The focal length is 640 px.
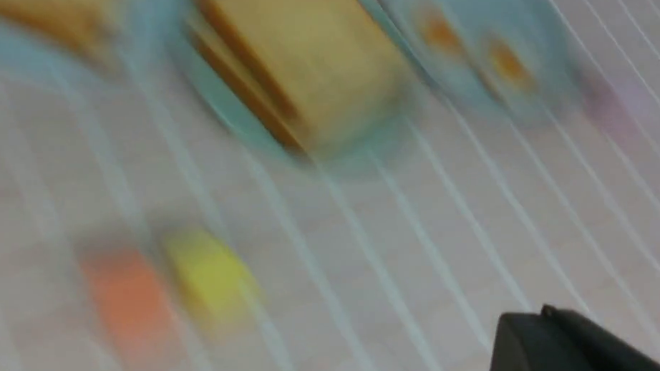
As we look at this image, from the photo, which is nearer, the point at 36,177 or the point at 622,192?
the point at 36,177

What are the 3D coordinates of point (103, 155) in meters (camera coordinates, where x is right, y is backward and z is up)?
(-0.156, -0.438, 0.021)

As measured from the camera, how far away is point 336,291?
17.61 inches

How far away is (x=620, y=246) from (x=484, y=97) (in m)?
0.166

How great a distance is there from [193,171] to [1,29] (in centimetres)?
16.0

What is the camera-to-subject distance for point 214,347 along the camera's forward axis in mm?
395

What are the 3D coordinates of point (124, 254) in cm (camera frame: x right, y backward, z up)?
(-13.2, -40.7, -4.4)

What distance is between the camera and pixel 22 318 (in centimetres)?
36.5

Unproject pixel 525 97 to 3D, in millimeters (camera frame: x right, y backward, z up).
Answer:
(172, -590, 78)

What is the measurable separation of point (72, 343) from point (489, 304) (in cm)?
29.0

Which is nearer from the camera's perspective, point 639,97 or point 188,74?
point 188,74

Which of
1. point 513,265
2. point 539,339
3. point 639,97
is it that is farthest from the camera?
point 639,97

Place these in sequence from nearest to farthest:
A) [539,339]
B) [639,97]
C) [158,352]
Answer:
[539,339] < [158,352] < [639,97]

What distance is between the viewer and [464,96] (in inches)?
22.10

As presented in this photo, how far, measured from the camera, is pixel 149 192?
1.433 feet

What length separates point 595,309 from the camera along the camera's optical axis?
1.662 ft

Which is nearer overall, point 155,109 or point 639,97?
point 155,109

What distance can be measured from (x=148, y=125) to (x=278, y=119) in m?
0.095

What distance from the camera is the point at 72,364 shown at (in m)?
0.361

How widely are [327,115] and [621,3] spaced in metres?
0.448

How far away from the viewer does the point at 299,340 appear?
419 mm

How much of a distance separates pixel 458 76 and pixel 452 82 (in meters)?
0.012

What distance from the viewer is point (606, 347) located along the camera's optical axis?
0.104 m
